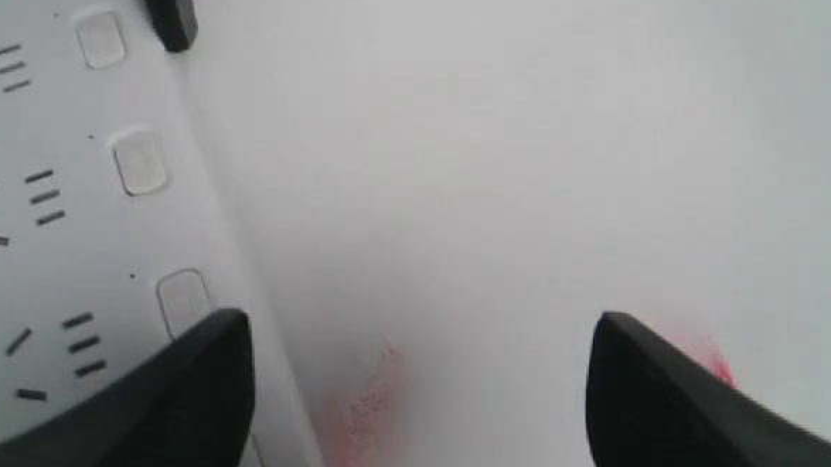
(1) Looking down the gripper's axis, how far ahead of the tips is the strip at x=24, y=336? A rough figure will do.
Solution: Around 5cm
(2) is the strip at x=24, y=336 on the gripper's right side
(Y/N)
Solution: N
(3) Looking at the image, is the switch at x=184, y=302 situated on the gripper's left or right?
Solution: Left
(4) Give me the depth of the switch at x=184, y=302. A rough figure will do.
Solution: Around 18cm
